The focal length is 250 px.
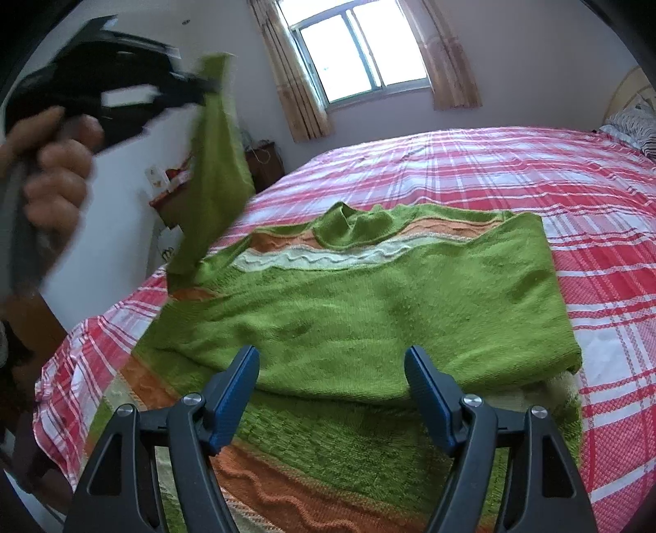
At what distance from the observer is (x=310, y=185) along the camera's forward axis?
0.621 m

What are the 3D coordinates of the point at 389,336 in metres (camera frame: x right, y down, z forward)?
(0.036, 0.033, 0.150)

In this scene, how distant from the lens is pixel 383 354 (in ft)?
0.459

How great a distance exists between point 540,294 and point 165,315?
0.357m

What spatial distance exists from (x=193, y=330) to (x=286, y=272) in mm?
113

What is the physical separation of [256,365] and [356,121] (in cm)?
222.3

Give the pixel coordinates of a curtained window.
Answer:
(361, 49)

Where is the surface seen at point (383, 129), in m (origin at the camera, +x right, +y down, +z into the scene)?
(0.437, -1.260, 1.781)

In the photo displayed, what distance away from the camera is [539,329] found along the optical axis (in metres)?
0.097

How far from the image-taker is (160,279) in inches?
16.32

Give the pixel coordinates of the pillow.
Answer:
(635, 123)

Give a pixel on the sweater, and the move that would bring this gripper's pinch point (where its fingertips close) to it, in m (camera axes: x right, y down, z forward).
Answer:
[369,311], offset (0.025, -0.016, 0.043)

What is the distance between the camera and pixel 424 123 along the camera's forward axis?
1.615m

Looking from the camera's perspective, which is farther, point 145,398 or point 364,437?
point 145,398

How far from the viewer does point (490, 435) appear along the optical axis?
52mm

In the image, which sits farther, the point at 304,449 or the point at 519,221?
the point at 519,221

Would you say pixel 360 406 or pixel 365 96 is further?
pixel 365 96

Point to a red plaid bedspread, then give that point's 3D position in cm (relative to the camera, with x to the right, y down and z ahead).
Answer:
(533,172), at (35.4, -19.2, 30.3)

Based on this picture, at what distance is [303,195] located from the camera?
1.802 ft

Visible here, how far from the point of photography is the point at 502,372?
0.297 feet

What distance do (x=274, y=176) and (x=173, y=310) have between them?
7.283 feet
